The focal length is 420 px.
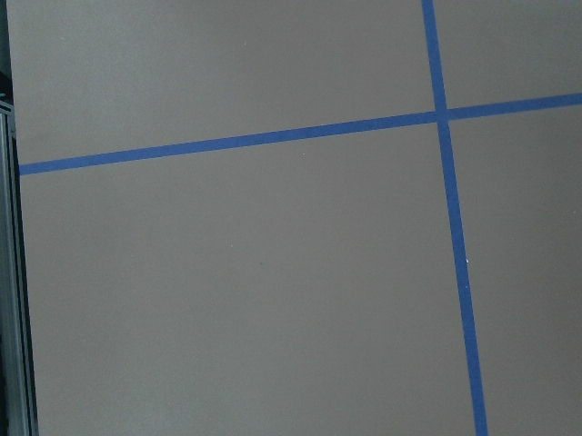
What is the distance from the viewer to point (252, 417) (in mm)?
378

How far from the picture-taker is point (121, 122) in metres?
0.398

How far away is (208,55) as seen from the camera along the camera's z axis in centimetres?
39.2

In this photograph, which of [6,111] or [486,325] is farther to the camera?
[6,111]

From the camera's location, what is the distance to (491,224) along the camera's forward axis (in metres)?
0.364

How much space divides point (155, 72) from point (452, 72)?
27.1 centimetres

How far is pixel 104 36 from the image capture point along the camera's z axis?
0.402 meters

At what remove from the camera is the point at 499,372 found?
1.180 ft

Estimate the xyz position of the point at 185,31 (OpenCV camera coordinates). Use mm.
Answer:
(-99, -177, 395)

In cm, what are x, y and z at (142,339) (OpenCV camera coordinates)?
(-13.7, 11.1, 39.0)

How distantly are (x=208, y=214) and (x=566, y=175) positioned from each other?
314 mm

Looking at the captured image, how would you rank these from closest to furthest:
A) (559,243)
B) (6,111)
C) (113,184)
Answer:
1. (559,243)
2. (113,184)
3. (6,111)

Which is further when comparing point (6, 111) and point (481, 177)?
point (6, 111)

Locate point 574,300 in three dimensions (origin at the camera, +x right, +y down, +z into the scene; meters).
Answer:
(0.240, 0.068, 0.356)

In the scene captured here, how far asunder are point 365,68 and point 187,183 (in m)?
0.192

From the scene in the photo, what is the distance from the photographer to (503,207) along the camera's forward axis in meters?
0.364

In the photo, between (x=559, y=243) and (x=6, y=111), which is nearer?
(x=559, y=243)

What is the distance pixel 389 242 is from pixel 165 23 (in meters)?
0.292

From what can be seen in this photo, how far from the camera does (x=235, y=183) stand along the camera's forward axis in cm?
38.6

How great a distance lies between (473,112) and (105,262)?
360 millimetres

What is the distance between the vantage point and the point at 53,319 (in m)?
0.398

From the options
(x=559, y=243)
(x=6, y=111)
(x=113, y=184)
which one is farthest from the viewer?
(x=6, y=111)

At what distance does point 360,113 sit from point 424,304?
0.582 ft
